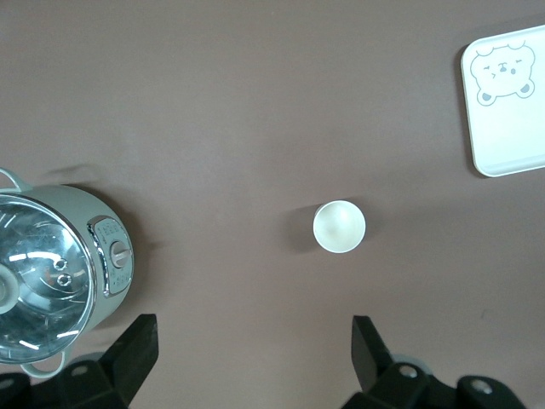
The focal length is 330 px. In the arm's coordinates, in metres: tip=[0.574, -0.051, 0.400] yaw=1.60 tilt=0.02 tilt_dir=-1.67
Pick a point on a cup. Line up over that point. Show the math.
Cup: at (339, 221)
Spot straight below the gripper: (274, 224)
Gap right in the picture ≈ 0.111 m
Gap up in the picture ≈ 0.002 m
Picture right, in the arm's axes = (cos(yaw), sin(yaw)) = (cos(1.60), sin(1.60)) = (-0.029, 1.000)
Picture up, in the arm's axes = (-sin(yaw), cos(yaw)) = (-1.000, -0.029)
Move = gap right × picture right + gap up × picture up = 0.111 × (-0.029, 1.000) + 0.002 × (-1.000, -0.029) = (-0.005, 0.111) m
Target = tip + move = (0.574, -0.051) + (-0.005, 0.111) = (0.569, 0.060) m
Distance to move = √((-0.005)² + 0.111²) = 0.111 m
Lined up before moving (within 0.02 m)? 0.111 ≥ 0.02, so no
